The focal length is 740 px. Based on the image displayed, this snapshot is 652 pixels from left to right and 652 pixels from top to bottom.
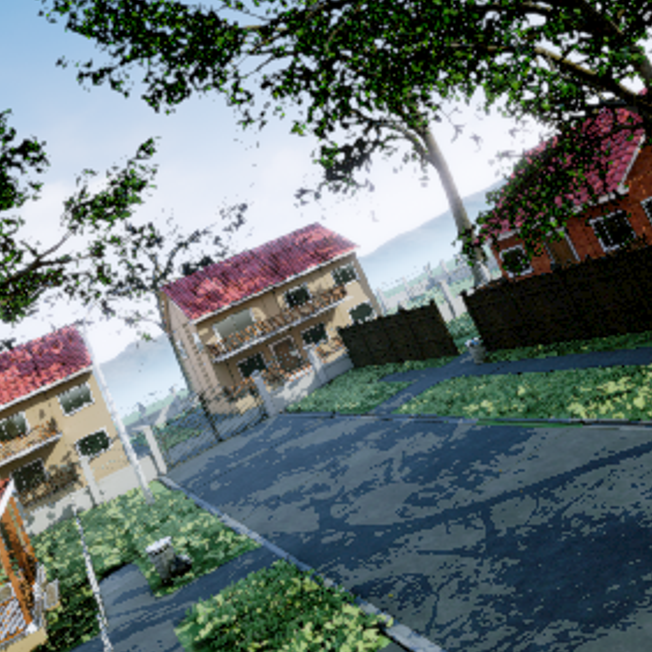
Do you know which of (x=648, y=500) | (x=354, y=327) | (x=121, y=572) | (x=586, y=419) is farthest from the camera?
(x=354, y=327)

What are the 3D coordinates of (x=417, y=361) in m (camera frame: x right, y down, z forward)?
(4.32, 1.36, 36.17)

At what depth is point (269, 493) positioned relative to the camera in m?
25.3

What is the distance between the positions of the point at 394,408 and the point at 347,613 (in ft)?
49.8

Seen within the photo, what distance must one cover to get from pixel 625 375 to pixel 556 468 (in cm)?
478

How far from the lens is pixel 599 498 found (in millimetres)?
13934

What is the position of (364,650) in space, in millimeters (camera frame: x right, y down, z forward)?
(583, 4827, 12726)

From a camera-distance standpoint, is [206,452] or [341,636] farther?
[206,452]

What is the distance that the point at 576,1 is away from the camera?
13607 millimetres

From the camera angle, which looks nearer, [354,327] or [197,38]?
[197,38]

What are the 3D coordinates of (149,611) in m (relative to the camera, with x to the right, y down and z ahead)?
(-4.16, 6.42, 19.03)

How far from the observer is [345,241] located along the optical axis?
5571 cm

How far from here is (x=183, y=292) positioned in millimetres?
53785

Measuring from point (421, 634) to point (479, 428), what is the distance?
9620 mm

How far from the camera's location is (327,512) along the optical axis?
20556 mm

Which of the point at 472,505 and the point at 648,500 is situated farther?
the point at 472,505

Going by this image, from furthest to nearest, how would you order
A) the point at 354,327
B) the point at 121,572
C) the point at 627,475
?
1. the point at 354,327
2. the point at 121,572
3. the point at 627,475

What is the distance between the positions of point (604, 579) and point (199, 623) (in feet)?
28.9

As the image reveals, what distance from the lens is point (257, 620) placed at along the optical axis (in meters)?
15.6

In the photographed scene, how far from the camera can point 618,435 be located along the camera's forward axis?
53.6 feet

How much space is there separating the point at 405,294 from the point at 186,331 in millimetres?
29398

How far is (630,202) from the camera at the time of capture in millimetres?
28722

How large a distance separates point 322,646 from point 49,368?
3904cm
